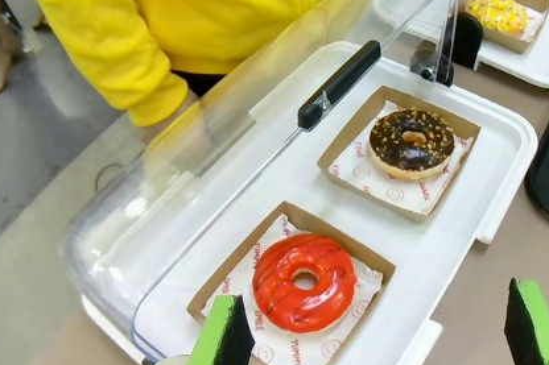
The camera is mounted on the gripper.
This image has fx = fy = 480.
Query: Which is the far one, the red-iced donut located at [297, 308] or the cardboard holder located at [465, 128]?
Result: The cardboard holder
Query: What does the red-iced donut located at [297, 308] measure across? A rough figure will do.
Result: 9 cm
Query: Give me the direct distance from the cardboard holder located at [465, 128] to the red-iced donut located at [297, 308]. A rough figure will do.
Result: 29 cm
